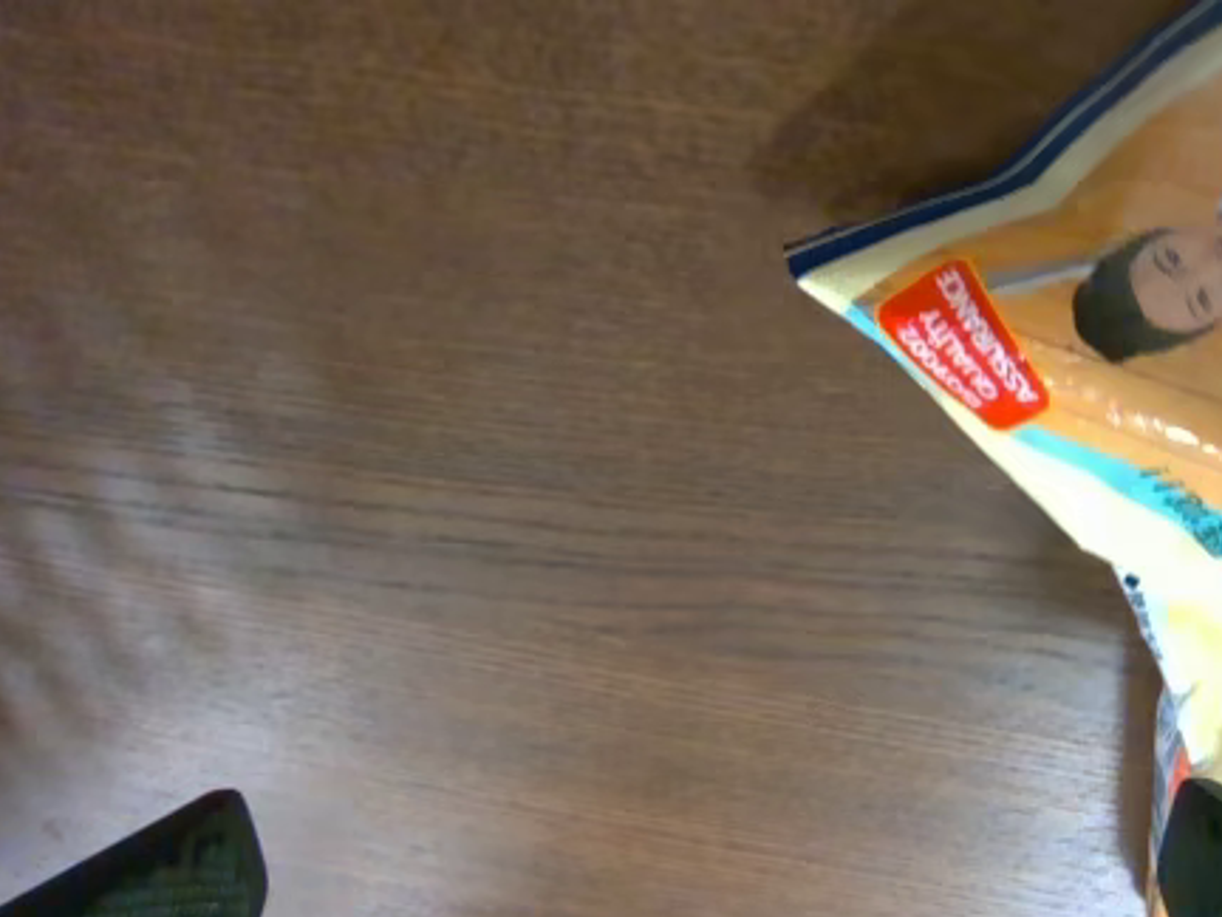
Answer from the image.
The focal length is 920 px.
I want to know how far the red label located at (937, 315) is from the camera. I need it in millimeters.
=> I'd estimate 143 millimeters.
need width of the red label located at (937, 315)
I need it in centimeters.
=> My estimate is 1.4 centimeters.
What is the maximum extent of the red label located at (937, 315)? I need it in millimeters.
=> Looks like 28 millimeters.
